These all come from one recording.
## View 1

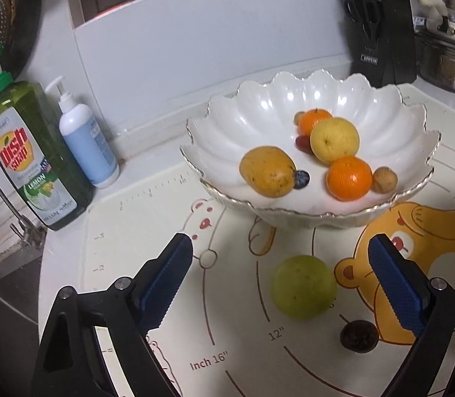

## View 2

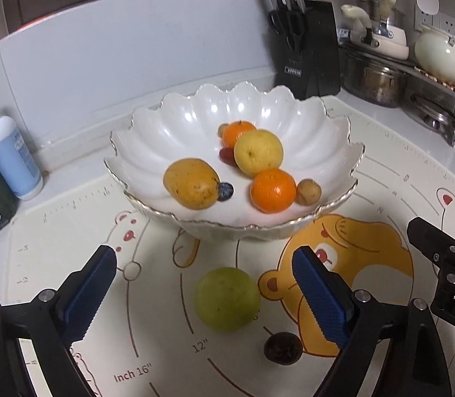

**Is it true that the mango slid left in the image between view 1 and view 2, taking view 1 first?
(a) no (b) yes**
b

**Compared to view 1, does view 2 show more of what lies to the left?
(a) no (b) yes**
a

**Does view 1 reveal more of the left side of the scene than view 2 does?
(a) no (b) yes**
b

